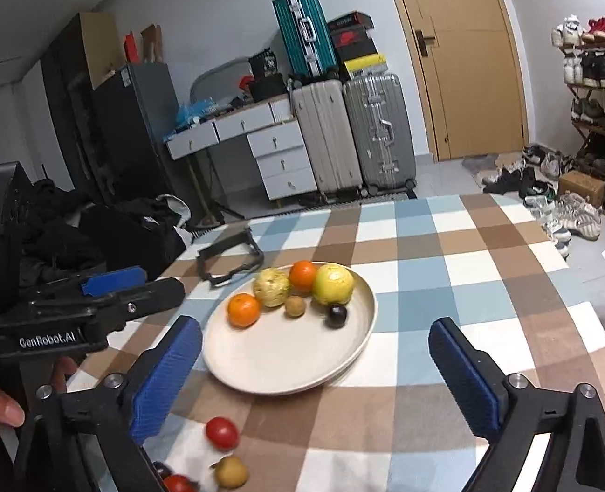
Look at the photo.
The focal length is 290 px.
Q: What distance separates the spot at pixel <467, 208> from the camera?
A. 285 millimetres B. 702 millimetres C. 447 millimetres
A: C
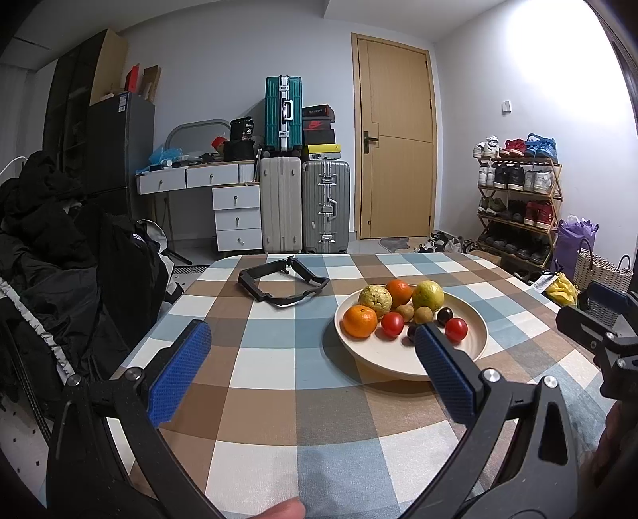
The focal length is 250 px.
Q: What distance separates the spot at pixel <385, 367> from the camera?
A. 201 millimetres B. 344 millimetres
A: A
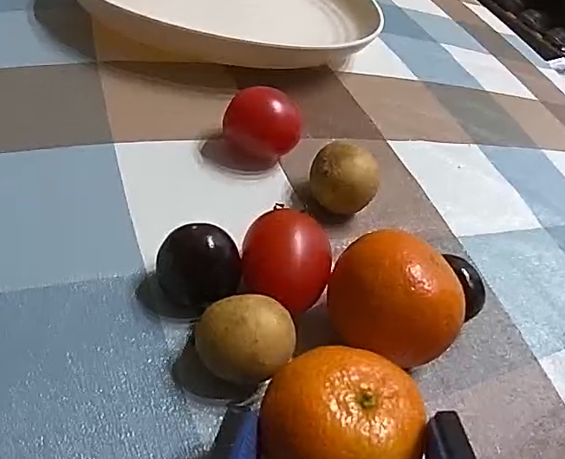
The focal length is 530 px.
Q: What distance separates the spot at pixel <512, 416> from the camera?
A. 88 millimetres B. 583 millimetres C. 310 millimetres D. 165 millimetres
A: D
